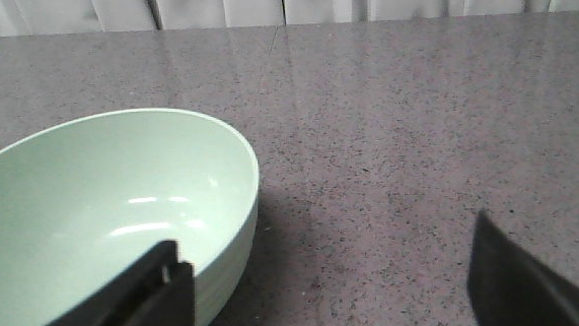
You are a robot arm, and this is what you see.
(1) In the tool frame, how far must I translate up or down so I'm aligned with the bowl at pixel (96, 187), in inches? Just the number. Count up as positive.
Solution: -4.0
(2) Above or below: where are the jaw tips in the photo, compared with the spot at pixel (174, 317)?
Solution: above
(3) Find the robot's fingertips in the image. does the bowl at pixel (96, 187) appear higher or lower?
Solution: higher
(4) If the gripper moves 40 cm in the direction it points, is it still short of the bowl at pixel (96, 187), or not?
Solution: no
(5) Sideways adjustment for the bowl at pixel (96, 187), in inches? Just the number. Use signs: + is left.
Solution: 6.8
